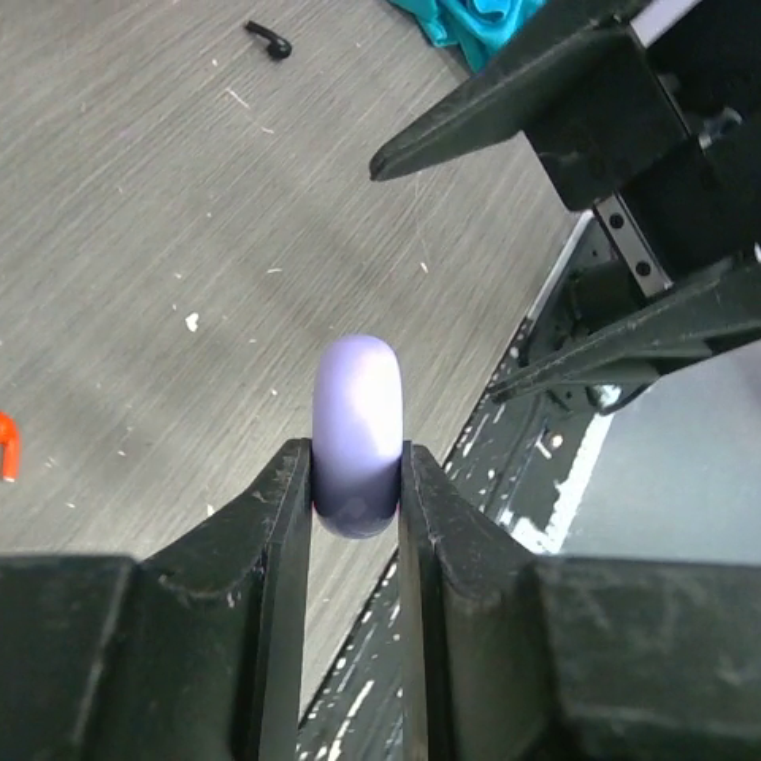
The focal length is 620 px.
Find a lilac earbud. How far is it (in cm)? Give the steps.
Position in the image: (355, 400)
Edges: (357, 335), (357, 536)
Apparent size = 536 - 335 = 201 px
True size ≈ 4.5 cm
Distance from the camera = focal length × true size / apparent size = 620 × 4.5 / 201 = 13.9 cm
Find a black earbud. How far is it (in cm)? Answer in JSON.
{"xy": [279, 48], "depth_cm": 40.6}
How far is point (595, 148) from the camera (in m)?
0.211
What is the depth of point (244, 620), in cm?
6.8
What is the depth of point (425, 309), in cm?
45.1
